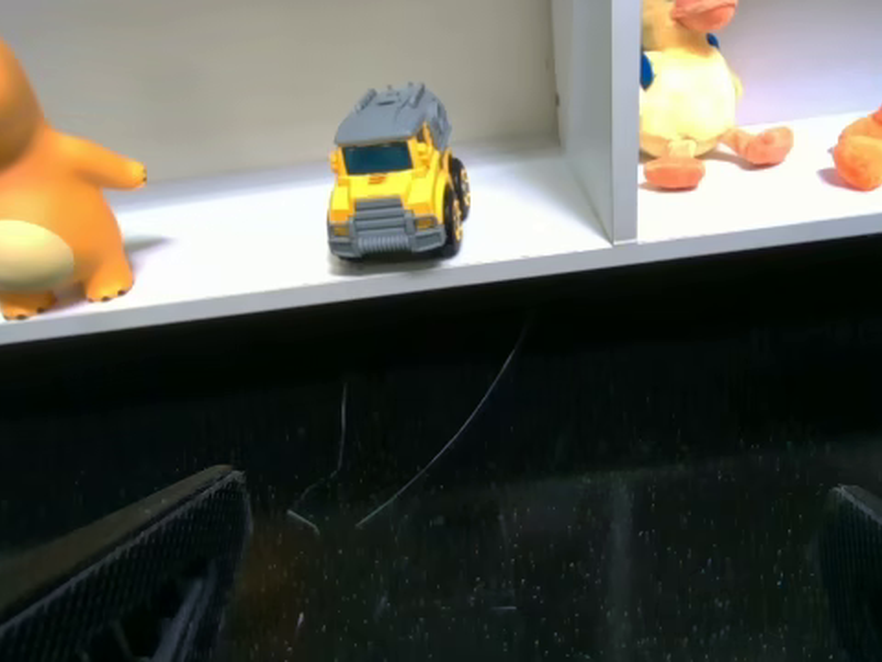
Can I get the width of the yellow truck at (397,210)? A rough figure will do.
Somewhere near 68 mm.
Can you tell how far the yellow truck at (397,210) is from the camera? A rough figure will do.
277 mm from the camera.
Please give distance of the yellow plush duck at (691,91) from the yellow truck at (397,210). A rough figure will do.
Approximately 188 mm.
